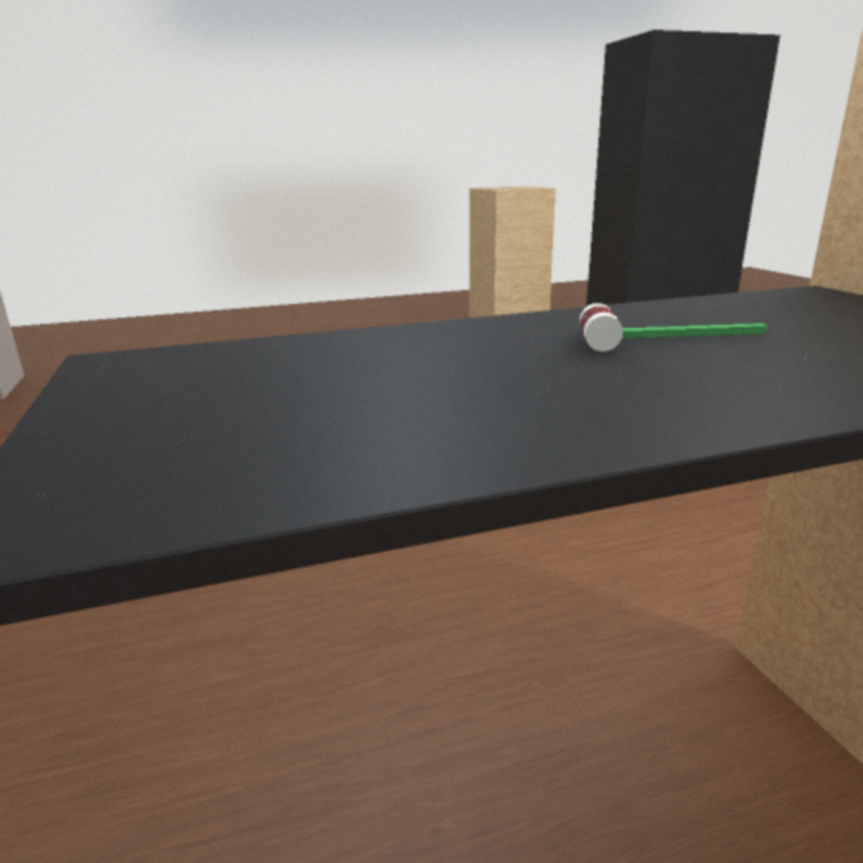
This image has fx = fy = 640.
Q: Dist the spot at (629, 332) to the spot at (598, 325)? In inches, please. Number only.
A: 3.3
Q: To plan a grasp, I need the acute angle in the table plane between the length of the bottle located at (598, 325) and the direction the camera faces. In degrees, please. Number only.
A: 6
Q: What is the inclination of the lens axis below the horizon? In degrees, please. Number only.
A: 23
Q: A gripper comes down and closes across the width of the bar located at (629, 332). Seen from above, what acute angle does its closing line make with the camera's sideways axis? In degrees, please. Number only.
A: 87
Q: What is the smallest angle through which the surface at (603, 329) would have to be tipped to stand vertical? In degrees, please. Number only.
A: 0
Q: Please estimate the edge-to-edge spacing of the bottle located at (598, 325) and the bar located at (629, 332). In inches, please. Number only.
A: 0.3
